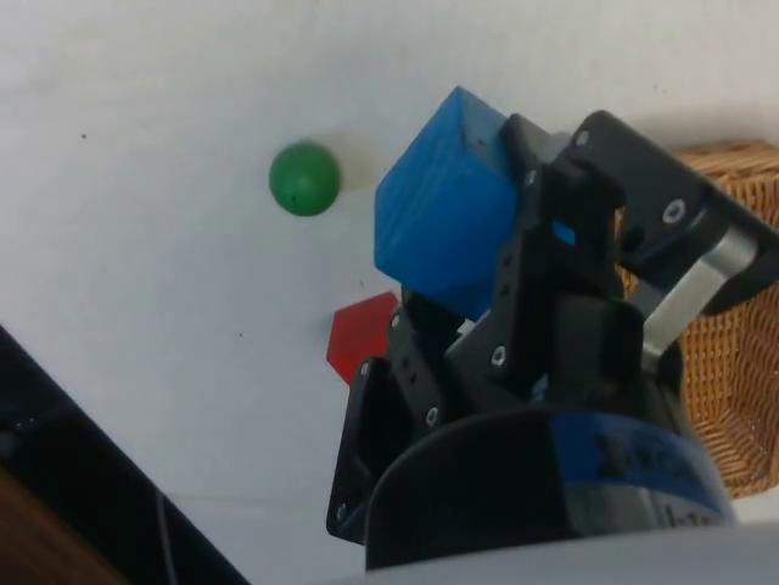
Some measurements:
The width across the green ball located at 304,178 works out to 42 mm.
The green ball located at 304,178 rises 41 mm from the table.
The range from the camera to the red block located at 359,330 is 518 mm.
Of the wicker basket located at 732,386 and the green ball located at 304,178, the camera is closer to the green ball.
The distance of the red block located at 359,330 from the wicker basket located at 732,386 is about 280 mm.
